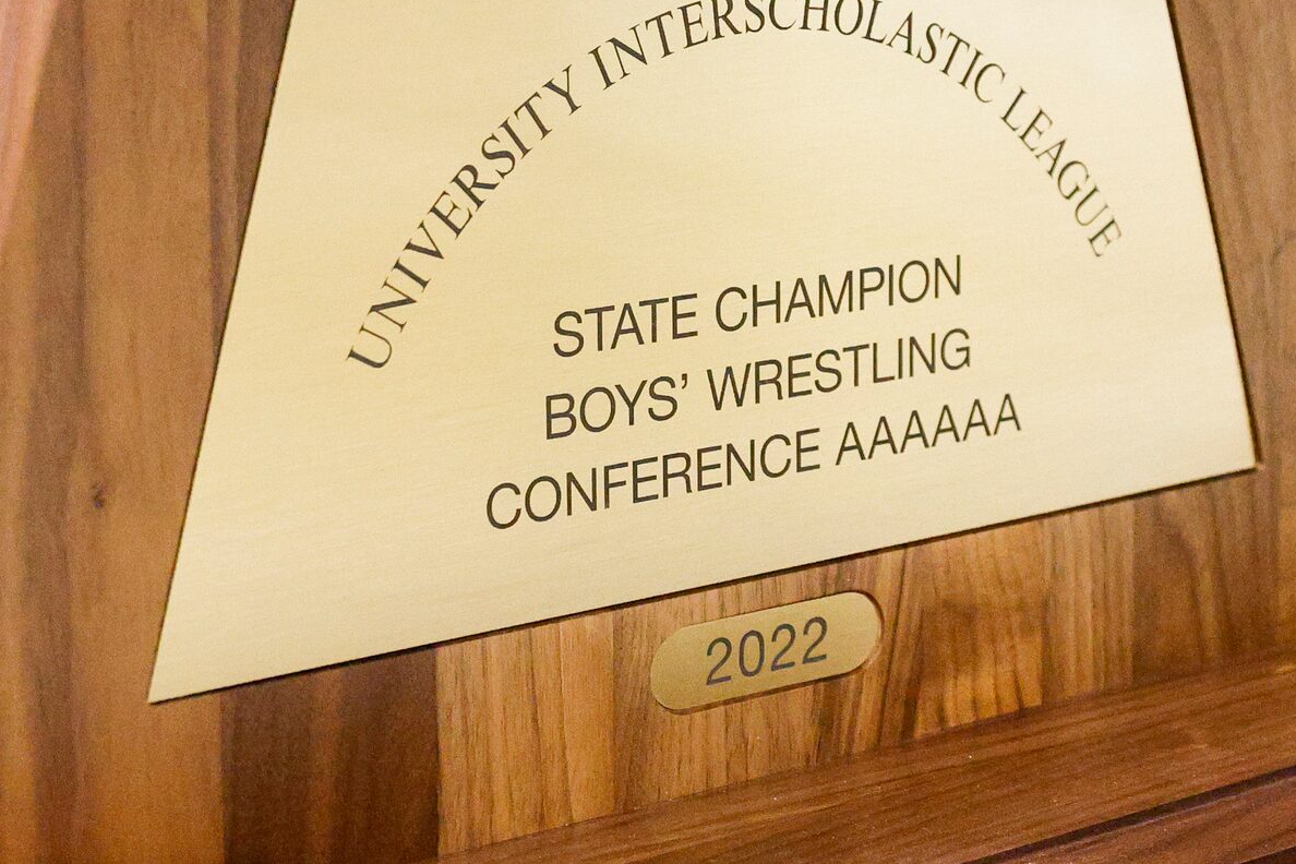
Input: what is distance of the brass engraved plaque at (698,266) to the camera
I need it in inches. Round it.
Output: About 31 in from the camera.
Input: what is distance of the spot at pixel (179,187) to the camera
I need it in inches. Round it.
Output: About 29 in from the camera.
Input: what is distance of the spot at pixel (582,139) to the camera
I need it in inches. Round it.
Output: About 30 in from the camera.
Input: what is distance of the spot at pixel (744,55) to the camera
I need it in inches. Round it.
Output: About 31 in from the camera.
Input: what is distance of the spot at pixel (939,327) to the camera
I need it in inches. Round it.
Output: About 32 in from the camera.
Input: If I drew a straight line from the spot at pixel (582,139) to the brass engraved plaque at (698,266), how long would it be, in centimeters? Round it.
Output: Close to 4 cm.
